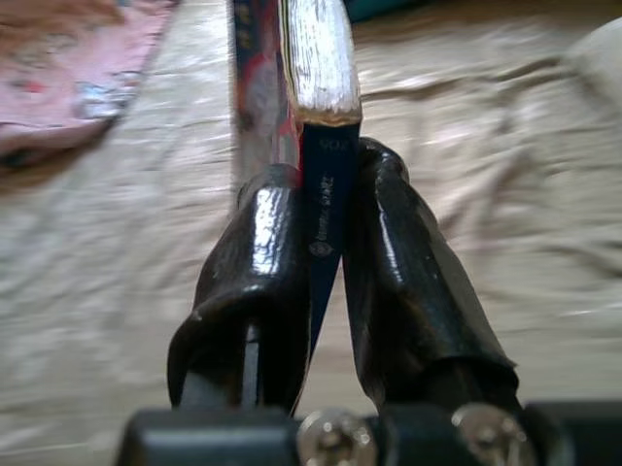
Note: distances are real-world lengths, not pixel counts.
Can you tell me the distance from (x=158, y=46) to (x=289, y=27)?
1021 mm

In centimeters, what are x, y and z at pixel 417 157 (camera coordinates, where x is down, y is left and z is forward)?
(-10.5, -16.5, 57.4)

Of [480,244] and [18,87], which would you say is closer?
[480,244]

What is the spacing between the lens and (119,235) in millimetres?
570

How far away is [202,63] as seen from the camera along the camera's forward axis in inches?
34.08

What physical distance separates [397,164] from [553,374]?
378mm

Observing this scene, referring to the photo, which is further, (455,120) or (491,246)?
(455,120)

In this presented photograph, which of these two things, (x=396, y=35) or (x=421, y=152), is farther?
(x=396, y=35)

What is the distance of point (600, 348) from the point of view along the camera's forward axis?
36.4 cm

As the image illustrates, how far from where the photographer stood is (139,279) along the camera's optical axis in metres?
0.512

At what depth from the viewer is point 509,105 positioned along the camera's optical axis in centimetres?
61.7

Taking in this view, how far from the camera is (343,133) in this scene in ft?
0.228

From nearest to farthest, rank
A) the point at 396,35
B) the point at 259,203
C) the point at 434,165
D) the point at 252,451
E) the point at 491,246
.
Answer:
the point at 252,451 < the point at 259,203 < the point at 491,246 < the point at 434,165 < the point at 396,35

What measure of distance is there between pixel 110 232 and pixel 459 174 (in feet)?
1.681

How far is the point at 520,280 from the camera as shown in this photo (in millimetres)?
424

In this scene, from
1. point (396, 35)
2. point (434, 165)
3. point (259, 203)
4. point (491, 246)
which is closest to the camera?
point (259, 203)

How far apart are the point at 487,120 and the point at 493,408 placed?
2.055 feet

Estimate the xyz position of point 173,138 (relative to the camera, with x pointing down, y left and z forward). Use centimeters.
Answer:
(-16.5, 24.3, 71.0)

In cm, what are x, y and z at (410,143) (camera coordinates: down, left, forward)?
(-13.1, -16.0, 59.6)

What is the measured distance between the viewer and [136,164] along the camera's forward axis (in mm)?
677

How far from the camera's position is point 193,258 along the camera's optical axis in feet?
1.710

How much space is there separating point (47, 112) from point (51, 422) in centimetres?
64.2

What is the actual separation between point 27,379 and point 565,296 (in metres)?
0.599
